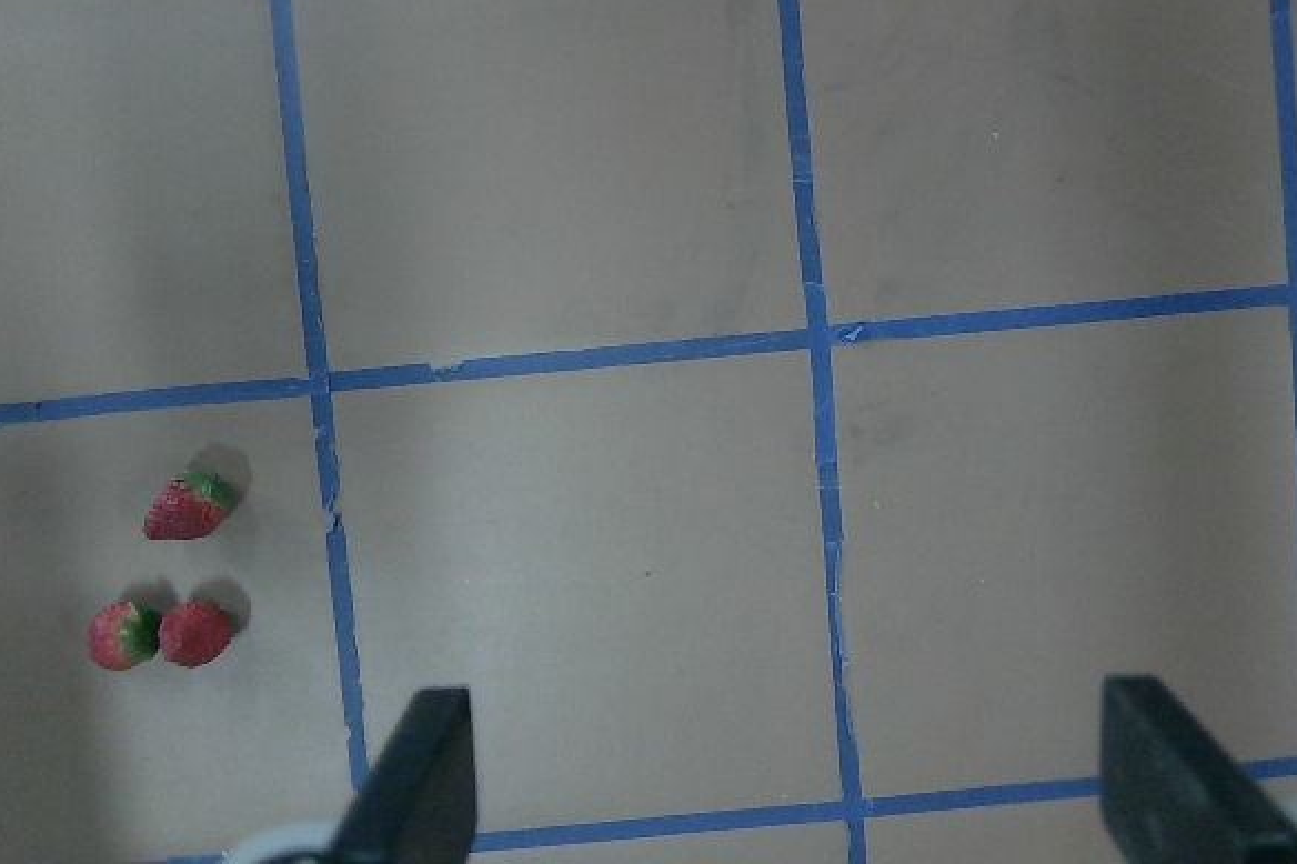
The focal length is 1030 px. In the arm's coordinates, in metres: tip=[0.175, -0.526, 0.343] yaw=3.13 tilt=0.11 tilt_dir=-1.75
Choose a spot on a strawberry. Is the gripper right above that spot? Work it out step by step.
Strawberry: pixel (125, 629)
Spot straight below the gripper: (723, 457)
Error right in the picture ≈ -0.282 m
Error up in the picture ≈ -0.071 m
Picture right, in the arm's axes = (cos(yaw), sin(yaw)) = (cos(3.13), sin(3.13)) = (-1.000, 0.012)
Picture up, in the arm's axes = (-sin(yaw), cos(yaw)) = (-0.012, -1.000)
Move = error right * picture right + error up * picture up = -0.282 * (-1.000, 0.012) + (-0.071) * (-0.012, -1.000) = (0.283, 0.068) m
New position = tip + move = (0.175, -0.526) + (0.283, 0.068) = (0.458, -0.458) m
Length of the move = sqrt(0.283^2 + 0.068^2) = 0.291 m
Lined up (within 0.02 m)? 0.291 >= 0.02, so no
